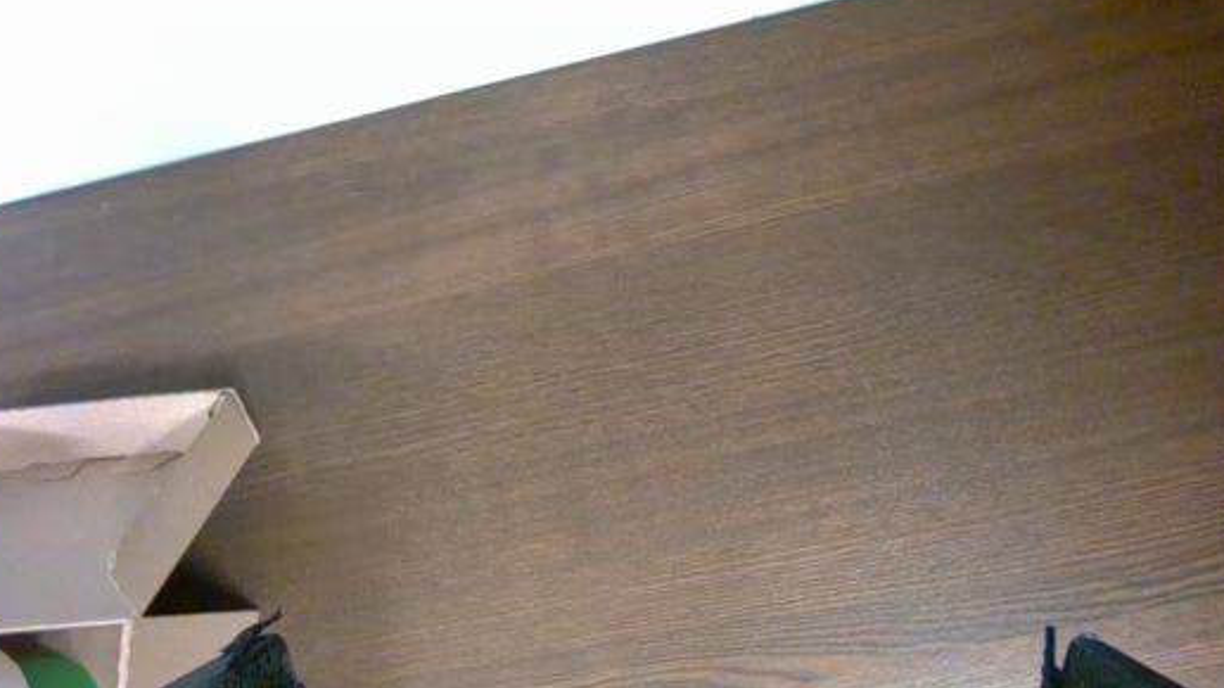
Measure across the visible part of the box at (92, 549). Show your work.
Actual span ≈ 16.5 cm
Opposite edges: (92, 404), (92, 677)
Span in pixels = 677 - 404 = 273 px
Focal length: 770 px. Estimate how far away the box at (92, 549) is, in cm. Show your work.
Distance = focal length * actual span / span in pixels = 770 * 16.5 / 273 = 46.5 cm
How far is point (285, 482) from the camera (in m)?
0.480
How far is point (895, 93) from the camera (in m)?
0.505
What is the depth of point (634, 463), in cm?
46.3
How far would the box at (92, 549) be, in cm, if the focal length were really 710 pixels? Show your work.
Distance = focal length * actual span / span in pixels = 710 * 16.5 / 273 = 42.9 cm
